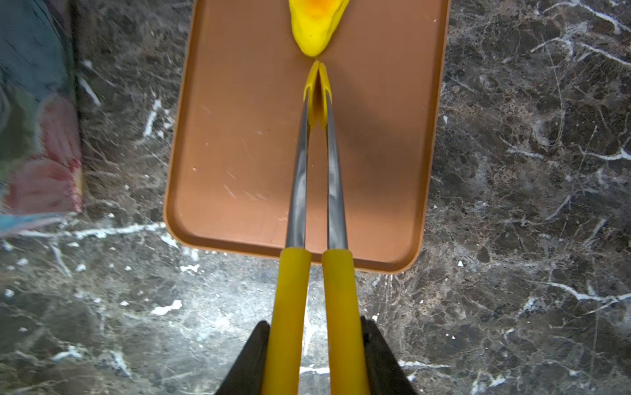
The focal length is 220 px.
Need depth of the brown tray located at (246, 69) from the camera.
23.7 cm

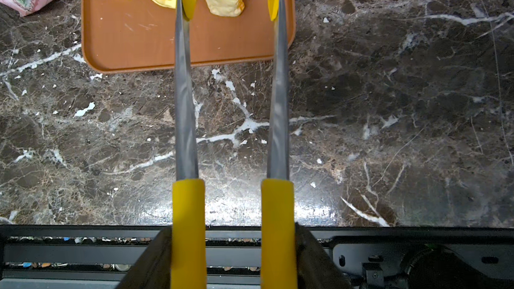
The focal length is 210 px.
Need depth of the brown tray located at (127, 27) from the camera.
27.6 cm

